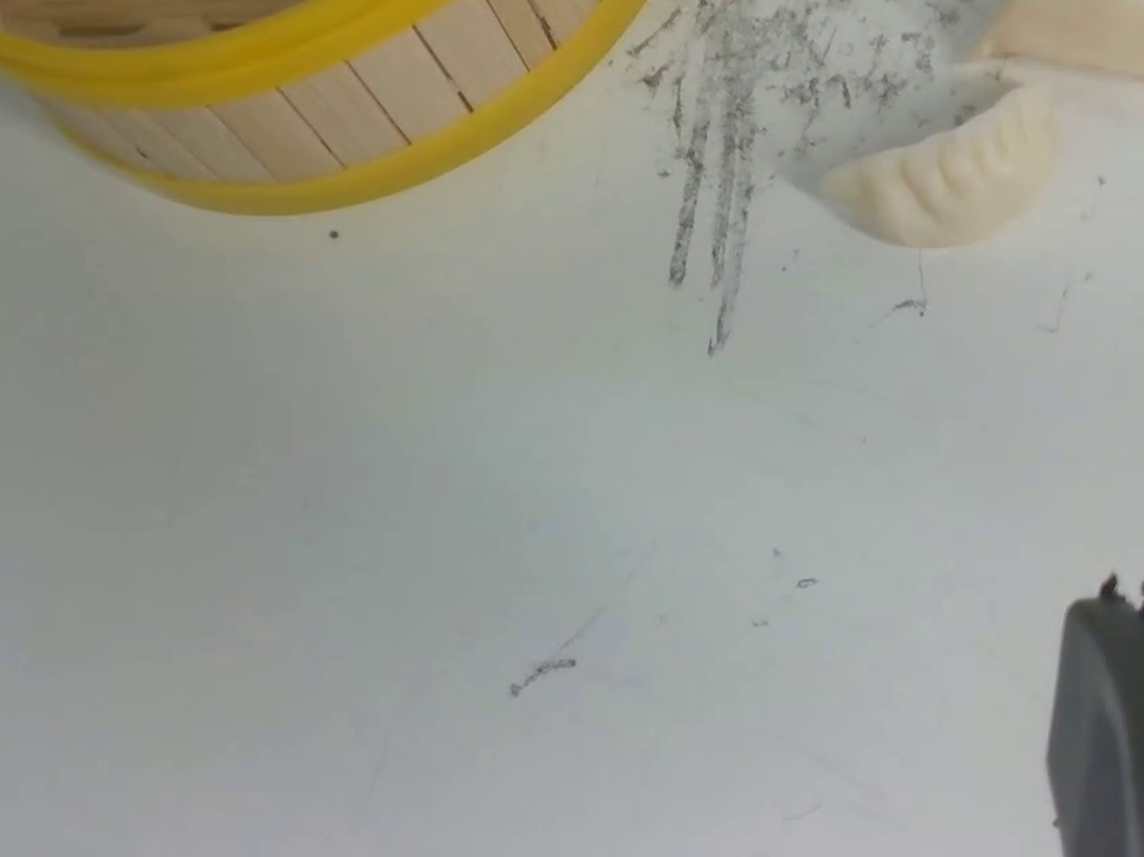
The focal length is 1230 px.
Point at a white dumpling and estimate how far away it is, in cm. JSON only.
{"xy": [932, 194], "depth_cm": 28.1}
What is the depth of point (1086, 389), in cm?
27.4
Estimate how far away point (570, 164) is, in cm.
33.7
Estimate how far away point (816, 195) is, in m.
0.31
